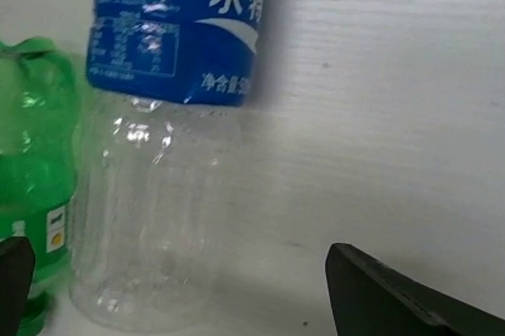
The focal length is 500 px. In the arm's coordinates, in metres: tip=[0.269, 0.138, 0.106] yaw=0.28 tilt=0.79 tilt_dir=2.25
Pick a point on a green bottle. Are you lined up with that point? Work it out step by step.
Green bottle: at (4, 169)
Where the gripper would land if lowered straight down: (257, 205)
Error right in the image ~ -0.099 m
Error up in the image ~ 0.018 m
Image right, in the arm's axes = (cos(yaw), sin(yaw)) = (cos(0.28), sin(0.28)) = (0.961, 0.276)
Image up, in the arm's axes = (-sin(yaw), cos(yaw)) = (-0.276, 0.961)
Move = error right * image right + error up * image up = -0.099 * (0.961, 0.276) + 0.018 * (-0.276, 0.961) = (-0.100, -0.010) m
Goal = tip + move = (0.269, 0.138) + (-0.100, -0.010) = (0.169, 0.128) m
Length of the move = sqrt((-0.100)**2 + (-0.010)**2) = 0.100 m
Lined up (within 0.02 m)? 0.100 >= 0.02, so no
